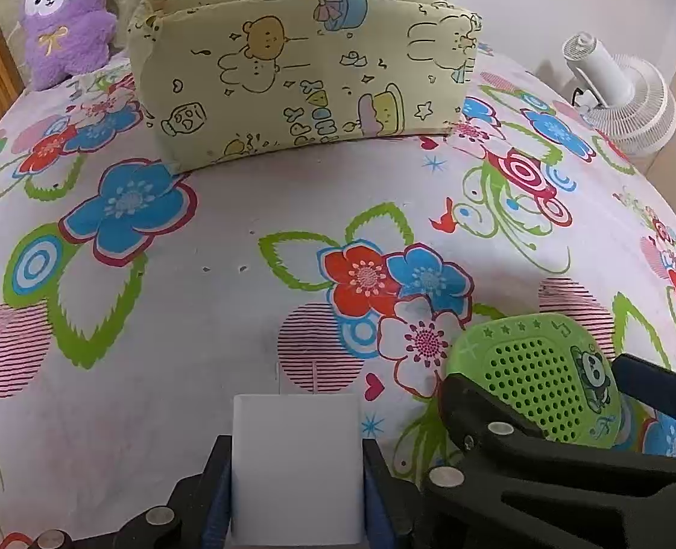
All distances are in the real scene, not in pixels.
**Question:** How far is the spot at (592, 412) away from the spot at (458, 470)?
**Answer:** 10.8 centimetres

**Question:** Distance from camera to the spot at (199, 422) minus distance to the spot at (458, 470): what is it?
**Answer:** 5.4 centimetres

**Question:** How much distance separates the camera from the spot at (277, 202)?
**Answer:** 19.1 centimetres

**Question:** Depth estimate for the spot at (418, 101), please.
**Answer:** 21.6 centimetres

